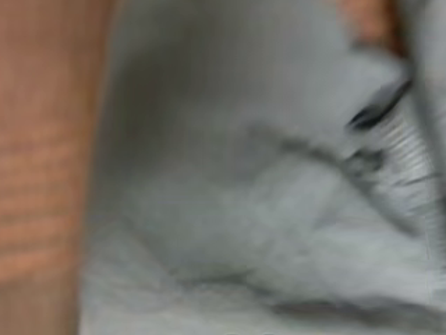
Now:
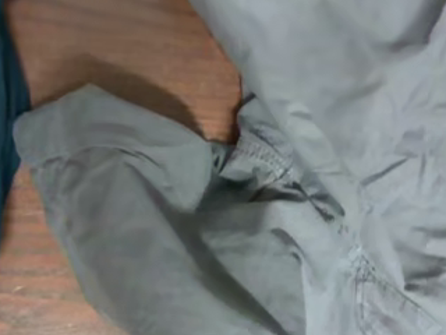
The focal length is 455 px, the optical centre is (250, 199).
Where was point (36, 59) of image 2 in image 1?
out of view
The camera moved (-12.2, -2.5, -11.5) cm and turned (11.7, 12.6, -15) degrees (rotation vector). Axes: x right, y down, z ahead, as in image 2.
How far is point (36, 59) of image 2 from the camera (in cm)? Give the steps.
Same point in image 1: out of view, so can't triangulate
Estimated depth ≈ 29.2 cm
